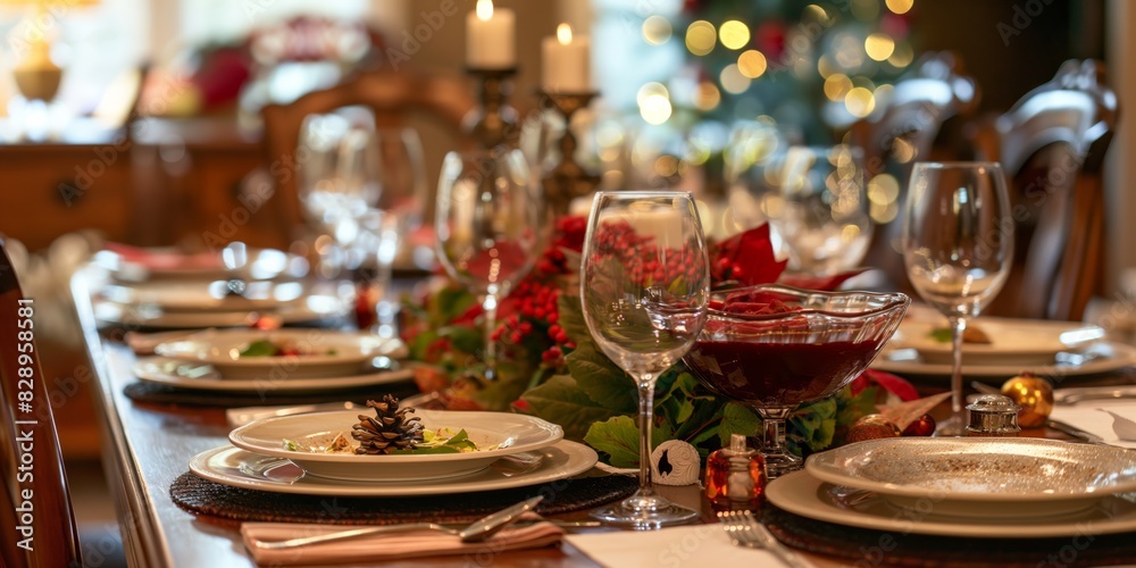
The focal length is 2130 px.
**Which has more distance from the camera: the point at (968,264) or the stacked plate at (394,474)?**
point at (968,264)

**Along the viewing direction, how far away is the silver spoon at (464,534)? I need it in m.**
1.35

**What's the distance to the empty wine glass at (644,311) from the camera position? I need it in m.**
1.45

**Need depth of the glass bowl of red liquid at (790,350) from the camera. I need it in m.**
1.50

